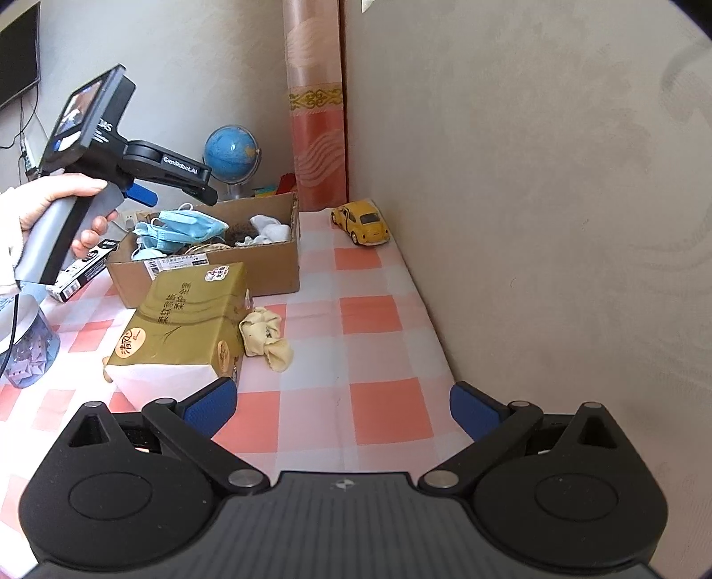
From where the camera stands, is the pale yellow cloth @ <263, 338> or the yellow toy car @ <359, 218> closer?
pale yellow cloth
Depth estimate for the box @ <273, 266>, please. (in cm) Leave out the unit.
33.2
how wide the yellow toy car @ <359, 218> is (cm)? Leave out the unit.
5.6
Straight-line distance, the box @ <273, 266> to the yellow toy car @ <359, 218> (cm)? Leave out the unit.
15.5
